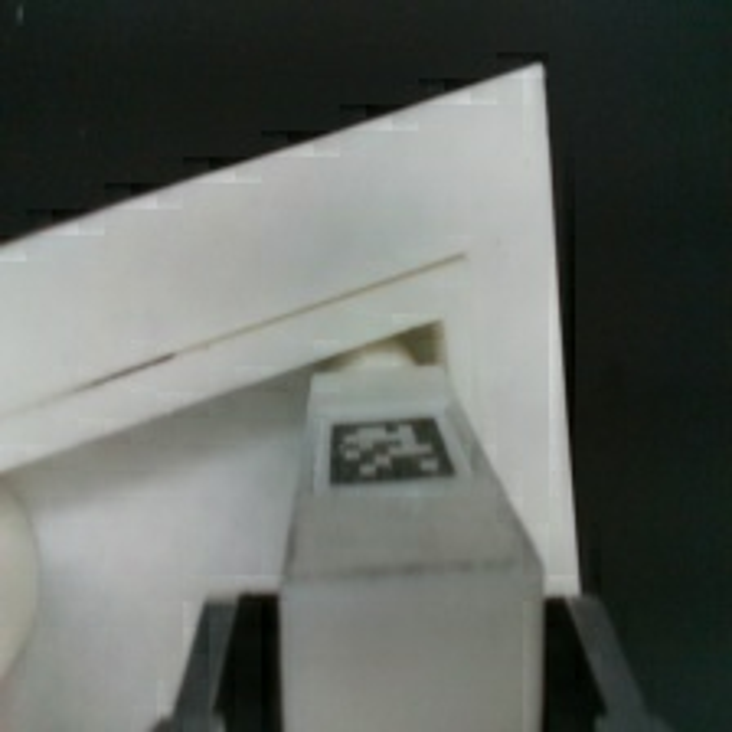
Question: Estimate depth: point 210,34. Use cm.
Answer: 13.8 cm

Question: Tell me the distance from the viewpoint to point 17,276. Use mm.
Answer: 117 mm

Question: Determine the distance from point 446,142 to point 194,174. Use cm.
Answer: 7.0 cm

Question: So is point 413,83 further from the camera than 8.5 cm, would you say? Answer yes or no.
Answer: yes

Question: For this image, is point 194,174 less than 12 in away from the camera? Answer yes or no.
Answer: yes

